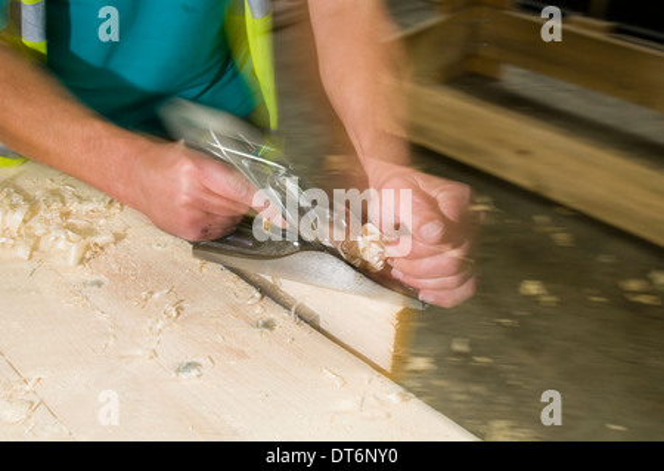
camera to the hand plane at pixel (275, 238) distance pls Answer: ~88.7 cm
